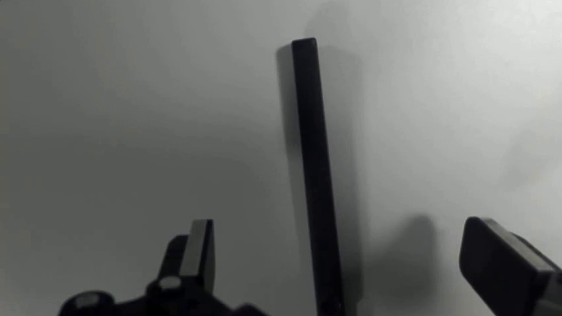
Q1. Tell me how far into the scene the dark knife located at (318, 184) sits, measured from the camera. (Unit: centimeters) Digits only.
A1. 18.6

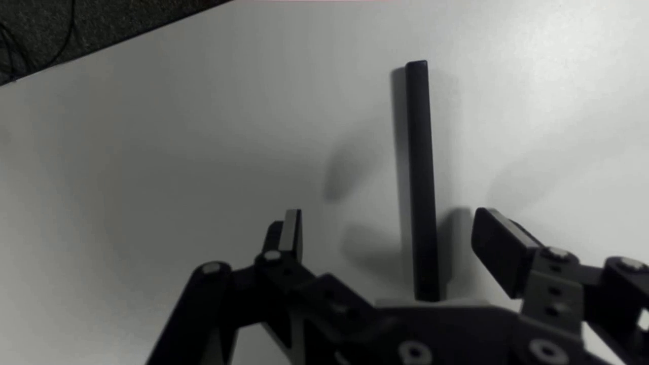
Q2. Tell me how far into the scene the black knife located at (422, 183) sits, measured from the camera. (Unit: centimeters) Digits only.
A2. 17.2

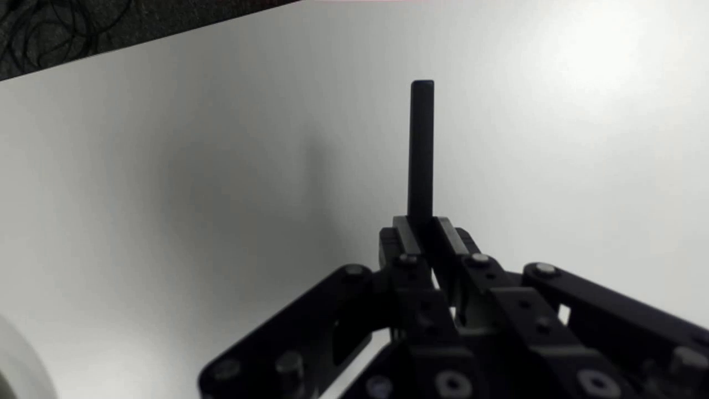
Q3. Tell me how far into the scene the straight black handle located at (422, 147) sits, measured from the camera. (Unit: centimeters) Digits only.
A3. 17.1

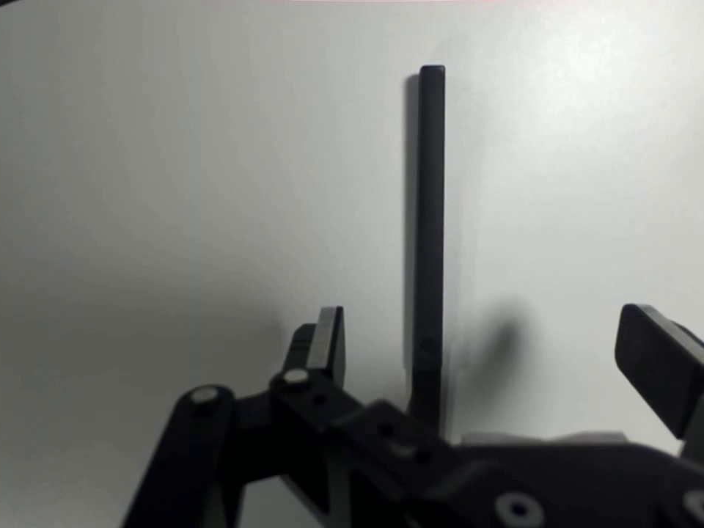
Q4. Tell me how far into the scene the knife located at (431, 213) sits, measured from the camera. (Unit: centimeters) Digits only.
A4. 19.9

